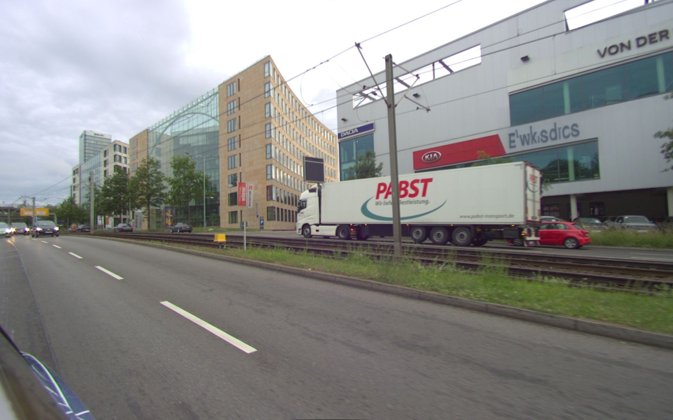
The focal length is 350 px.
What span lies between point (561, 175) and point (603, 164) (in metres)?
14.3

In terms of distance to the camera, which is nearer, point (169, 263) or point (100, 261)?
point (169, 263)

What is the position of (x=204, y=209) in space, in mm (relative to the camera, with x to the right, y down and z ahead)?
(-19094, 167, 52858)

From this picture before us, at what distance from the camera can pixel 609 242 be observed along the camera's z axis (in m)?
16.9

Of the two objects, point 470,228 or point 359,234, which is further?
point 359,234

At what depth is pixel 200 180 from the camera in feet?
181

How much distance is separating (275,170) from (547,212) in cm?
4881

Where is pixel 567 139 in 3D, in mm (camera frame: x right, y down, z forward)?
(19709, -5660, 29192)

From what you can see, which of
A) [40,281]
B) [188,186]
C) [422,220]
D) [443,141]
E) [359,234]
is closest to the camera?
[40,281]

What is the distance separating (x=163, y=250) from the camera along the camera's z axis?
1491 cm

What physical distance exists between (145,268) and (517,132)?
32463mm

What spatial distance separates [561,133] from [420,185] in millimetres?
18005

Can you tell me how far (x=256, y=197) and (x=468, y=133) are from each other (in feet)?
123

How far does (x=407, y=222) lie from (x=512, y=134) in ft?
61.2

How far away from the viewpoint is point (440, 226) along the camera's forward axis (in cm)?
1898

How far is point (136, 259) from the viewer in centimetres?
1197

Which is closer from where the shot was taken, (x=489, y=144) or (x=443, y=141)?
(x=489, y=144)

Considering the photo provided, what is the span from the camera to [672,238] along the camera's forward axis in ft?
59.7

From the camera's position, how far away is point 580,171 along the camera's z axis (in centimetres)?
2870

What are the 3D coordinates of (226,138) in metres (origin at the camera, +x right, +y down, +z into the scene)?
(-20.22, -13.26, 67.74)

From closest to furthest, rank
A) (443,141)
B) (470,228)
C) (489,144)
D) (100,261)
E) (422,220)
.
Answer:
(100,261) < (470,228) < (422,220) < (489,144) < (443,141)

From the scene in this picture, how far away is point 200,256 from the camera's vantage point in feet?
40.5

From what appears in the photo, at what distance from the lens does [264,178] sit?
194ft
